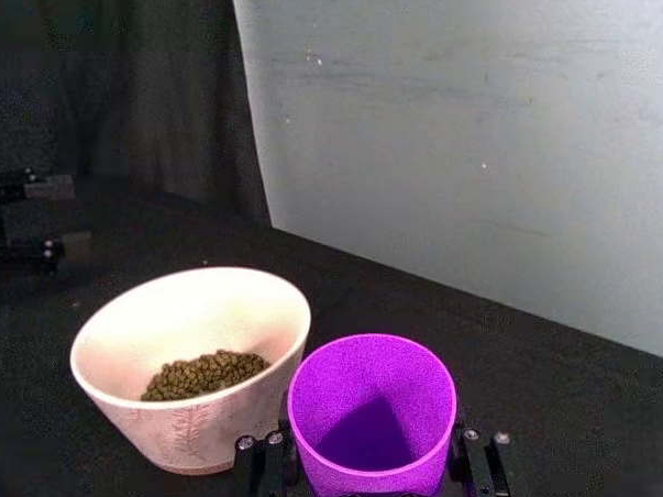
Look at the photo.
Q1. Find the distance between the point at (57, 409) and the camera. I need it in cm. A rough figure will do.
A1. 31 cm

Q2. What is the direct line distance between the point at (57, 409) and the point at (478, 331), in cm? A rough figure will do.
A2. 33 cm

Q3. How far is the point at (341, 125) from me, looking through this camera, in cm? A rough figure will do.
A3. 80 cm

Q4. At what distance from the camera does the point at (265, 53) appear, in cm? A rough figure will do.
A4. 85 cm

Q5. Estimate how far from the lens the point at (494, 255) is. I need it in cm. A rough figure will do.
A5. 71 cm

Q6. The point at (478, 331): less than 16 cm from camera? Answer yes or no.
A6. No

